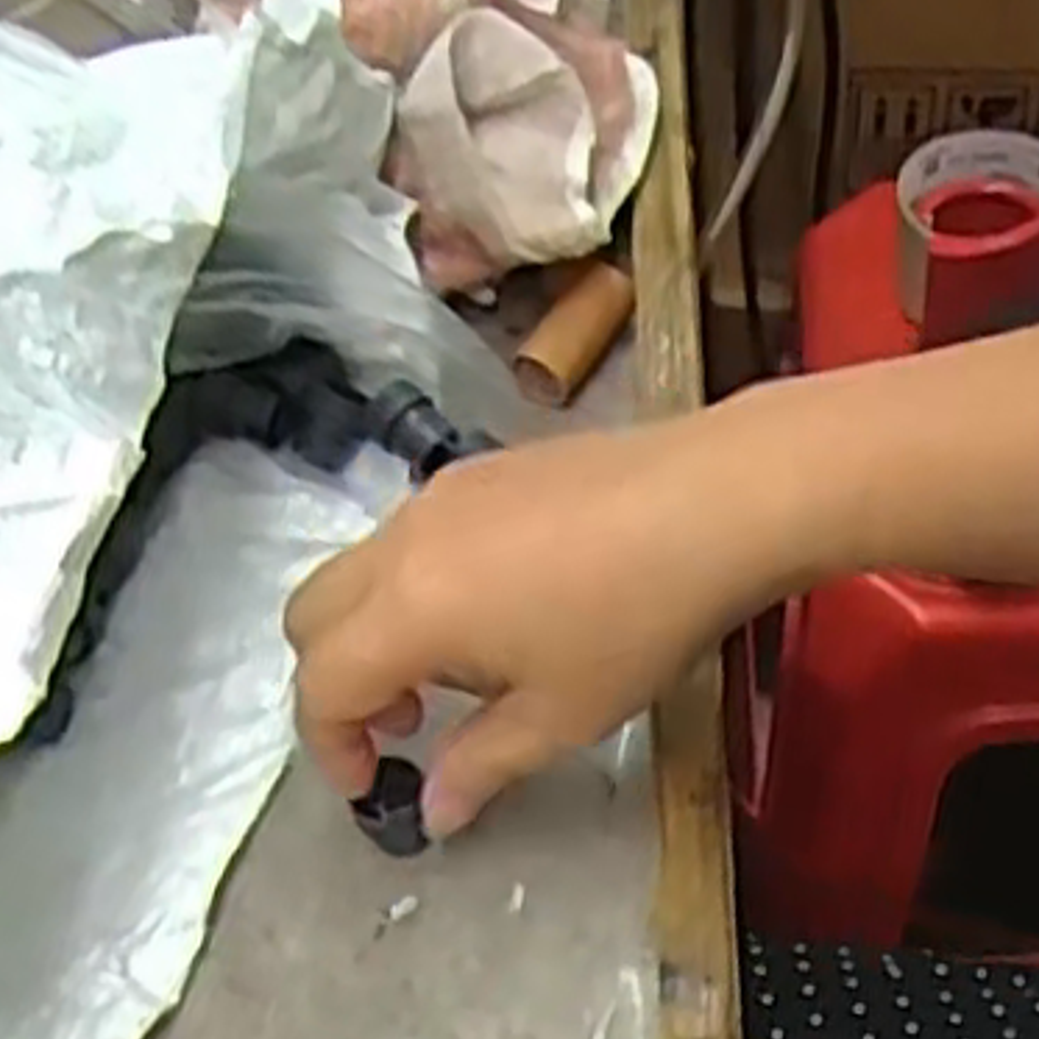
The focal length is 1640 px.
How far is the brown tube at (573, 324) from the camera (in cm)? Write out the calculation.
Edge pixels: (627, 268), (532, 394)
Actual span: about 5.1 cm
Apparent span = sqrt((627 - 532)^2 + (394 - 268)^2) = 158 px
Depth = focal length * actual span / apparent span = 1640 * 5.1 / 158 = 52.9 cm
